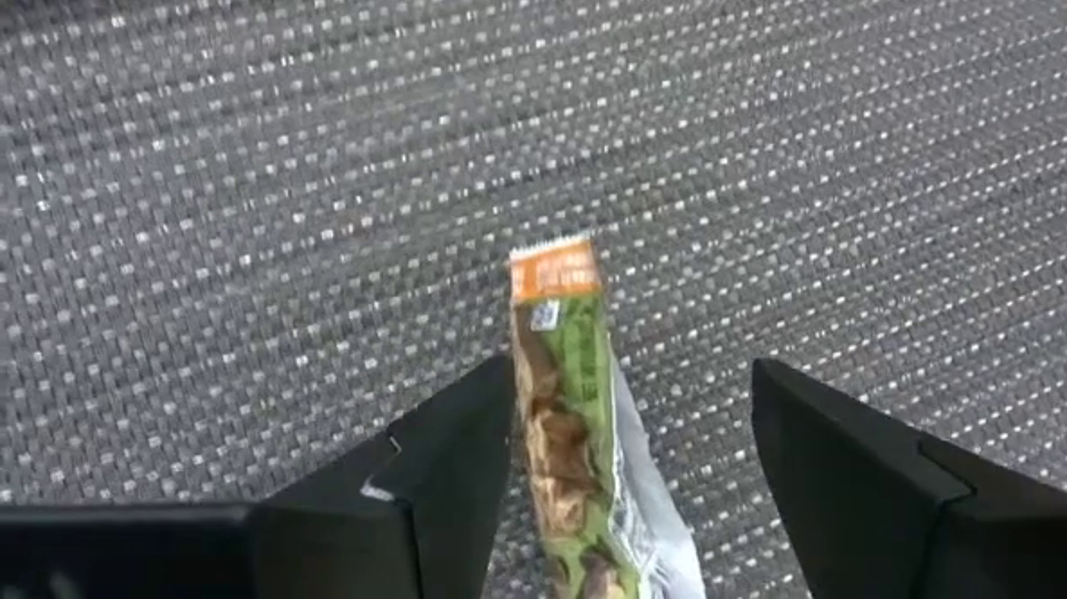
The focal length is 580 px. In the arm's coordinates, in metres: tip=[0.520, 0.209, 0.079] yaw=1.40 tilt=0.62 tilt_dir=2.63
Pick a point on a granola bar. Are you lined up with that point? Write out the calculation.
Granola bar: at (562, 423)
Going straight down, the gripper lands at: (606, 387)
Error right in the image ≈ -0.009 m
Error up in the image ≈ -0.008 m
Image right, in the arm's axes = (cos(yaw), sin(yaw)) = (cos(1.40), sin(1.40)) = (0.170, 0.985)
Image up, in the arm's axes = (-sin(yaw), cos(yaw)) = (-0.985, 0.170)
Move = error right × image right + error up × image up = -0.009 × (0.170, 0.985) + (-0.008) × (-0.985, 0.170) = (0.006, -0.010) m
Goal = tip + move = (0.520, 0.209) + (0.006, -0.010) = (0.526, 0.199) m
Distance to move = √(0.006² + (-0.010)²) = 0.012 m
Lined up (within 0.02 m)? 0.012 < 0.02, so yes
